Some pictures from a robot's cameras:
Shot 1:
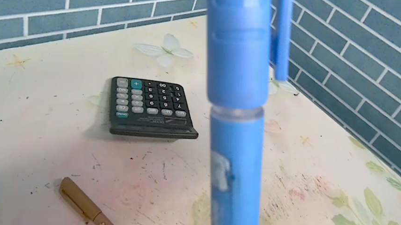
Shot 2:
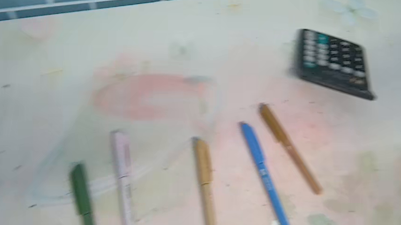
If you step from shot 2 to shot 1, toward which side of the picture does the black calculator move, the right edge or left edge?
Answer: left edge
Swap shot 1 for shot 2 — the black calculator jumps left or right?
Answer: right
